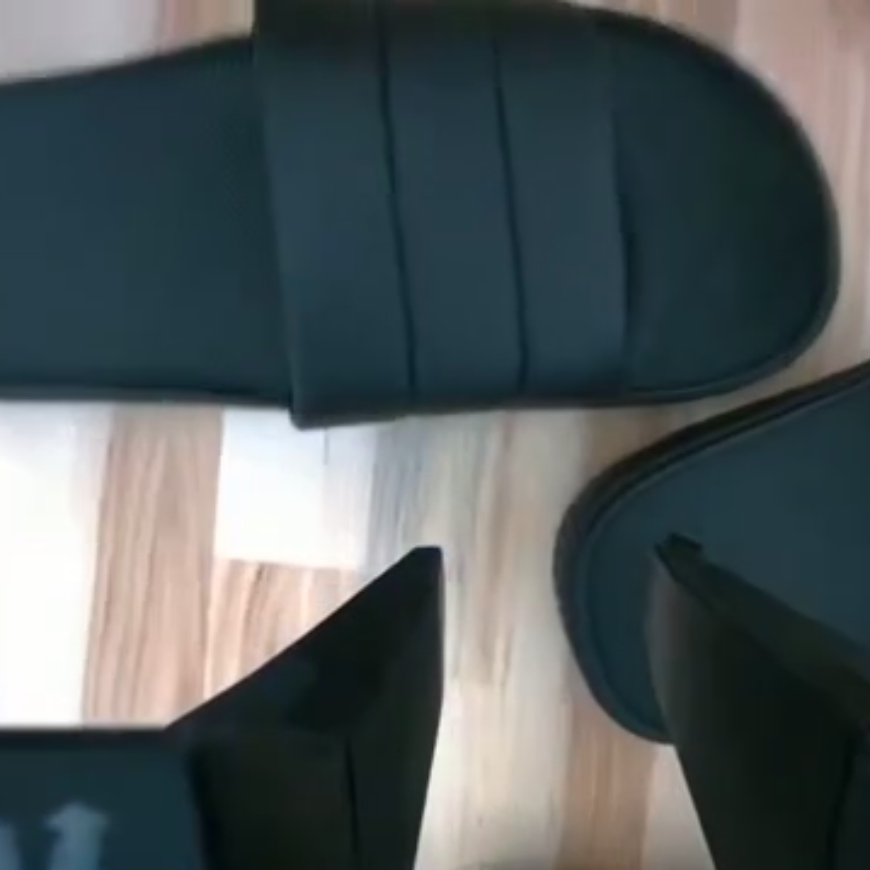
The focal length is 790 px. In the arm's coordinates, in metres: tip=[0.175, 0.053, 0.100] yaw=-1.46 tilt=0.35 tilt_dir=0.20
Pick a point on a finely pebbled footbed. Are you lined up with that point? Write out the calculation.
Finely pebbled footbed: pixel (141, 229)
Spot straight below the gripper: (528, 512)
Error right in the image ~ -0.095 m
Error up in the image ~ 0.072 m
Image right, in the arm's axes = (cos(yaw), sin(yaw)) = (cos(-1.46), sin(-1.46)) = (0.111, -0.994)
Image up, in the arm's axes = (-sin(yaw), cos(yaw)) = (0.994, 0.111)
Move = error right * image right + error up * image up = -0.095 * (0.111, -0.994) + 0.072 * (0.994, 0.111) = (0.061, 0.102) m
Target = tip + move = (0.175, 0.053) + (0.061, 0.102) = (0.236, 0.155) m
Length of the move = sqrt(0.061**2 + 0.102**2) = 0.119 m
Lined up (within 0.02 m)? 0.119 >= 0.02, so no
